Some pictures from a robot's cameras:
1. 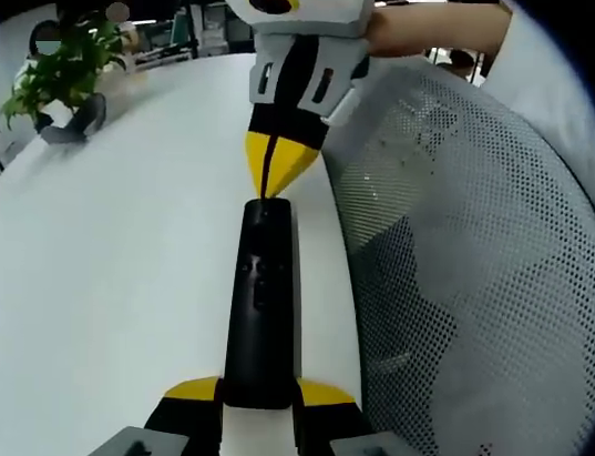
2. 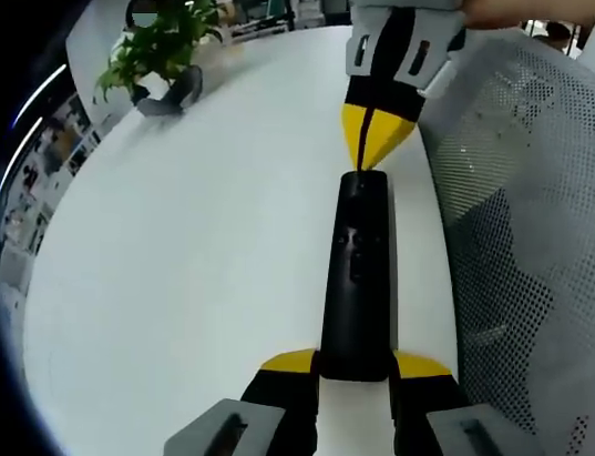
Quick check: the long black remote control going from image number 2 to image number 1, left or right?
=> Left
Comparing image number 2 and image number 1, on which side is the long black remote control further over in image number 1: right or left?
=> Left
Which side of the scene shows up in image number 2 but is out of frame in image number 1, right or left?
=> Left
